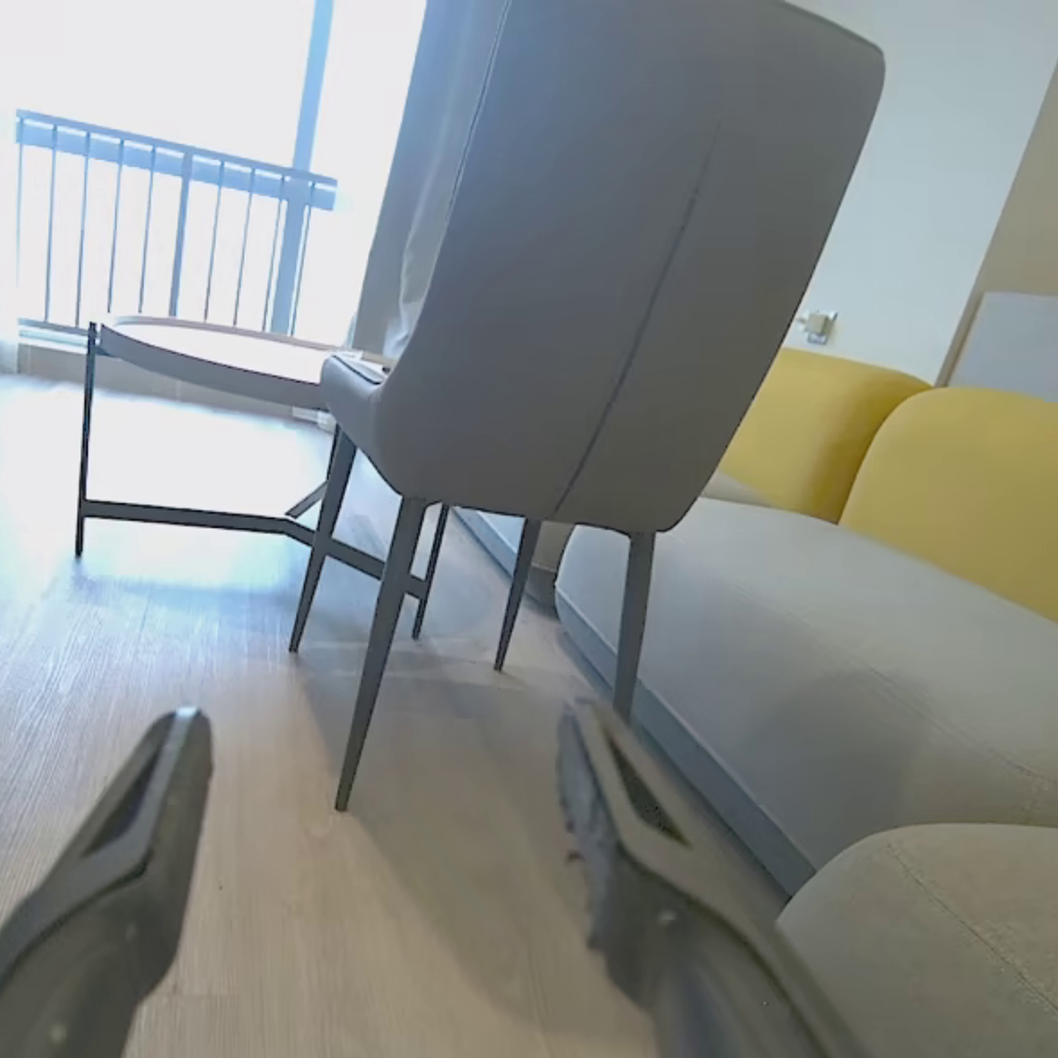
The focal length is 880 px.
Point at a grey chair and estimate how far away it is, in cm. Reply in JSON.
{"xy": [590, 236], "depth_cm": 87.1}
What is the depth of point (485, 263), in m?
0.897
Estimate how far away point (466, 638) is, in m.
1.775
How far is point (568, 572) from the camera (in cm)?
183.5
